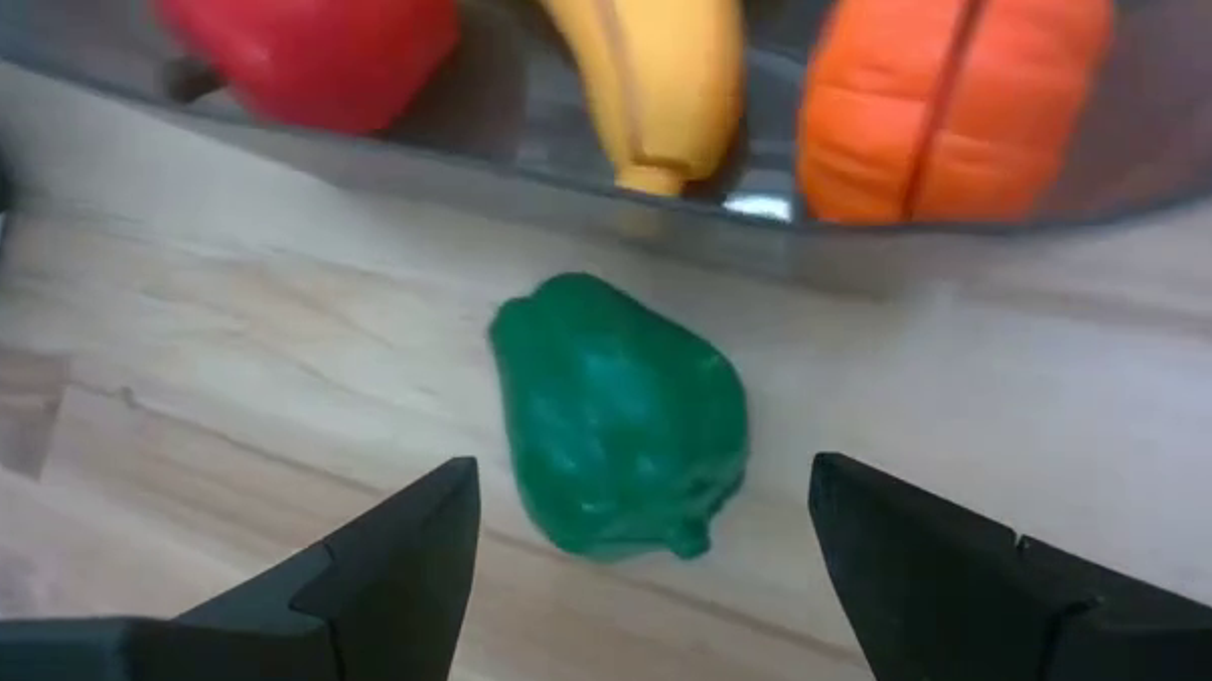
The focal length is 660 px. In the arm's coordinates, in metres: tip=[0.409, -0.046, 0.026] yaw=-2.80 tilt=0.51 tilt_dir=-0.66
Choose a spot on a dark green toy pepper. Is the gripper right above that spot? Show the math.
Dark green toy pepper: at (625, 401)
Going straight down, the gripper lands at: (647, 478)
Gap right in the image ≈ -0.003 m
Gap up in the image ≈ 0.013 m
Image right, in the arm's axes = (cos(yaw), sin(yaw)) = (cos(-2.80), sin(-2.80)) = (-0.942, -0.335)
Image up, in the arm's axes = (-sin(yaw), cos(yaw)) = (0.335, -0.942)
Move = gap right × image right + gap up × image up = -0.003 × (-0.942, -0.335) + 0.013 × (0.335, -0.942) = (0.007, -0.011) m
New position = tip + move = (0.409, -0.046) + (0.007, -0.011) = (0.416, -0.057) m
Distance to move = √(0.007² + (-0.011)²) = 0.013 m
Lined up (within 0.02 m)? 0.013 < 0.02, so yes
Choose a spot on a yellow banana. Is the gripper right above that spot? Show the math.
Yellow banana: at (655, 47)
Going straight down, the gripper lands at: (647, 478)
Gap right in the image ≈ 0.002 m
Gap up in the image ≈ 0.077 m
Image right, in the arm's axes = (cos(yaw), sin(yaw)) = (cos(-2.80), sin(-2.80)) = (-0.942, -0.335)
Image up, in the arm's axes = (-sin(yaw), cos(yaw)) = (0.335, -0.942)
Move = gap right × image right + gap up × image up = 0.002 × (-0.942, -0.335) + 0.077 × (0.335, -0.942) = (0.024, -0.073) m
New position = tip + move = (0.409, -0.046) + (0.024, -0.073) = (0.433, -0.119) m
Distance to move = √(0.024² + (-0.073)²) = 0.077 m
Lined up (within 0.02 m)? 0.077 ≥ 0.02, so no
